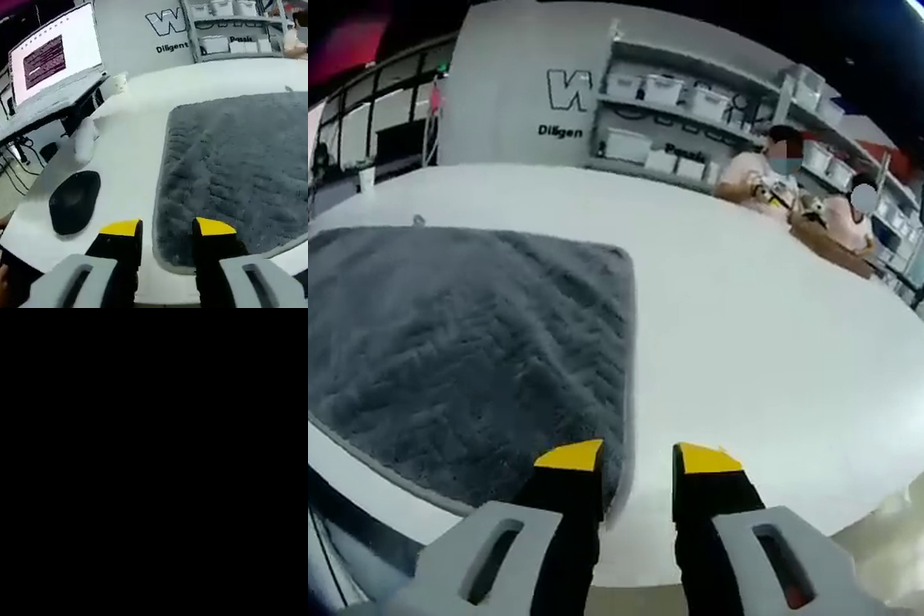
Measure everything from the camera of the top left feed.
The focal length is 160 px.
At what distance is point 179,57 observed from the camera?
237.0cm

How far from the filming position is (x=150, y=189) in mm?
194

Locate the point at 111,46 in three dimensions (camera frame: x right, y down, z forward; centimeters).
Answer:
(-74.5, -178.1, 223.0)

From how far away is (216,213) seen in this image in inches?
5.38

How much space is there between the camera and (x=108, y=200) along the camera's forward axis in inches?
7.71

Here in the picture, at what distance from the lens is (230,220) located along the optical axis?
0.127 meters

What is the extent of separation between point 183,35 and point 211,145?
2760 millimetres

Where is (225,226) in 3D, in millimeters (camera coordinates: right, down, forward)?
(43, 46, 87)

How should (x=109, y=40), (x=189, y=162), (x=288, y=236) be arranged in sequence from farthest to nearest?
(x=109, y=40) > (x=189, y=162) > (x=288, y=236)

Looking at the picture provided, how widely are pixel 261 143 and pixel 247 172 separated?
0.064 metres

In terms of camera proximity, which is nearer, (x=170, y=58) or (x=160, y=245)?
(x=160, y=245)

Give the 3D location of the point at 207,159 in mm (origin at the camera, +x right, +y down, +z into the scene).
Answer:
(68, 7, 199)

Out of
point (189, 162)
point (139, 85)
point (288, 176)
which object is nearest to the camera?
point (288, 176)

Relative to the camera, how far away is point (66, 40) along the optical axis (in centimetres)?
32.7

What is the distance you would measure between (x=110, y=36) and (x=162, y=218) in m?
2.920

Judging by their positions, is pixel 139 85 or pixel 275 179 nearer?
pixel 275 179

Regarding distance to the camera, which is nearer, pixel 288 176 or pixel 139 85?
pixel 288 176

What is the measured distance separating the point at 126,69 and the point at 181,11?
1.407 m

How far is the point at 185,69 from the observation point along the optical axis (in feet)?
2.812

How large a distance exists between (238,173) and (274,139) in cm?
9.4

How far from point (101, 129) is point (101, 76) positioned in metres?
0.133

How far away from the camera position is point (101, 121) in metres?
0.446

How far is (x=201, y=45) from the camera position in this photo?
6.554 ft
